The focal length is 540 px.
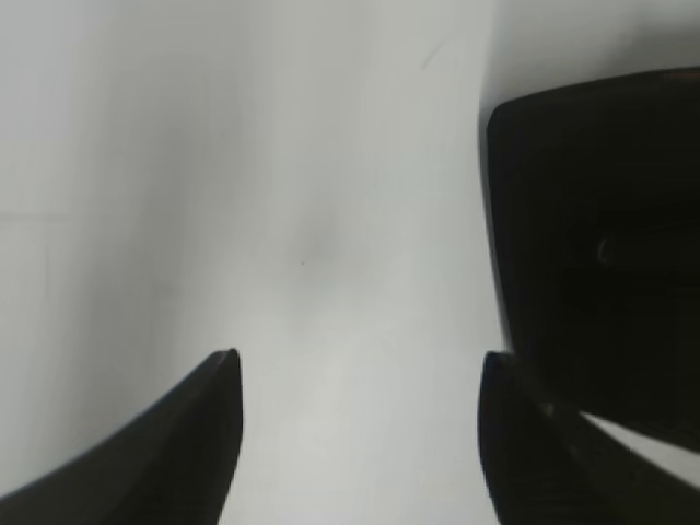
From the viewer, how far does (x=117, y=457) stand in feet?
0.249

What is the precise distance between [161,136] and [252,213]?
6.0 cm

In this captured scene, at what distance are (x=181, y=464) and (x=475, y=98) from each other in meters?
0.246

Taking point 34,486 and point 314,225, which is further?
point 314,225

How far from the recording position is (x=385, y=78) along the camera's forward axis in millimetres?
280

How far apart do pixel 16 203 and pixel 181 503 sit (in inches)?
9.53

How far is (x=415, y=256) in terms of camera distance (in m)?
0.285

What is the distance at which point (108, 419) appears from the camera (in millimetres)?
279

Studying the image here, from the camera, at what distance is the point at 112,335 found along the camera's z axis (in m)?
0.276

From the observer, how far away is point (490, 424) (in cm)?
11.0

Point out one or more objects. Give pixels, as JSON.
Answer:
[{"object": "black bag", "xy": [596, 253]}]

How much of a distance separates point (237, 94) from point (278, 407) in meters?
0.164

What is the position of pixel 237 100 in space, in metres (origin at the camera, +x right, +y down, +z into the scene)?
(-0.059, -0.075, 0.275)

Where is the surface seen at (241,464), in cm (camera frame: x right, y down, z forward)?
(-5.9, 11.4, 28.5)

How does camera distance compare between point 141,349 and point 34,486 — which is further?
point 141,349

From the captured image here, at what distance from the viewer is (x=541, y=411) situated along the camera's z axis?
9.1 cm

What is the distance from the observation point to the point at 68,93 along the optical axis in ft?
0.884

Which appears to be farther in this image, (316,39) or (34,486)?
(316,39)
